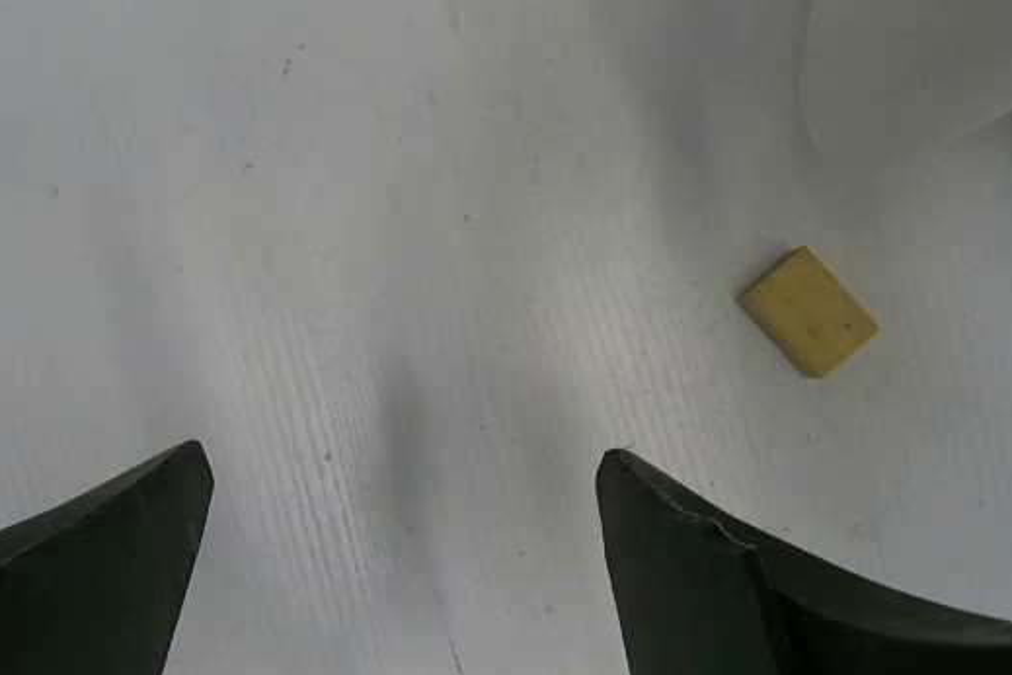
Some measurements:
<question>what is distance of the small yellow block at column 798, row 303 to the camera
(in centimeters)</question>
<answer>21.6 cm, roughly.</answer>
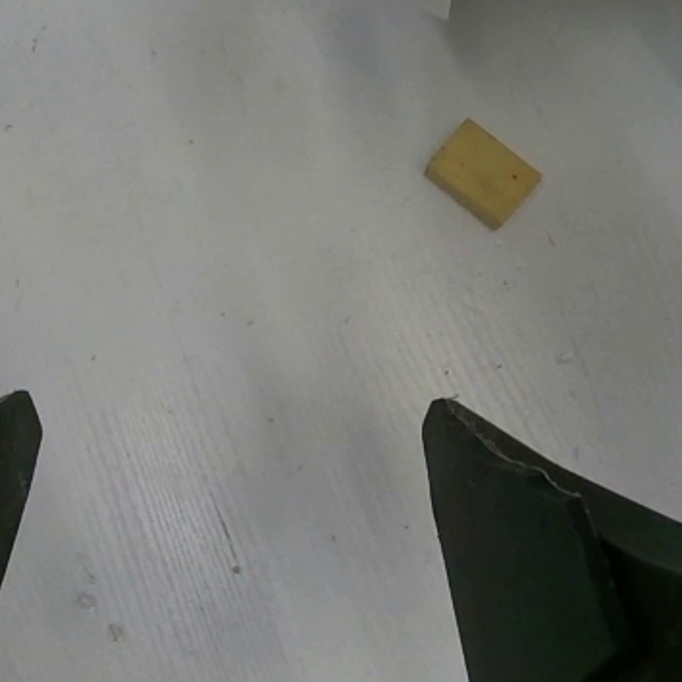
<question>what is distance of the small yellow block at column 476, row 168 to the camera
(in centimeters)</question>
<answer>25.1 cm, roughly.</answer>
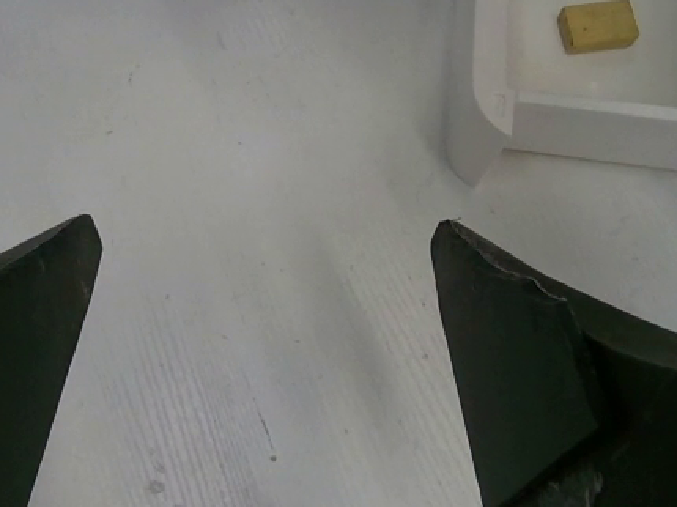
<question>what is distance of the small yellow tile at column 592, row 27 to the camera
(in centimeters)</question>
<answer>30.7 cm, roughly.</answer>
